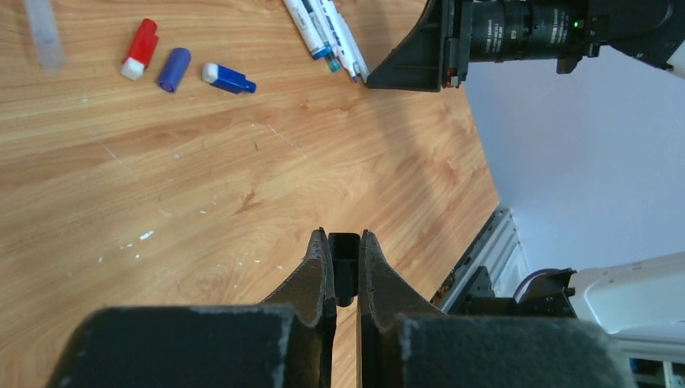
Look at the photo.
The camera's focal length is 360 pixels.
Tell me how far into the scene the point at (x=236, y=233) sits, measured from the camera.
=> Approximately 25.9cm.
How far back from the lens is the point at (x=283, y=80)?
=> Approximately 31.8cm.
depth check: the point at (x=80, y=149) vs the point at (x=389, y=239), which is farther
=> The point at (x=389, y=239).
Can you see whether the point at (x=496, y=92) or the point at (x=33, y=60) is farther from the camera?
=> The point at (x=496, y=92).
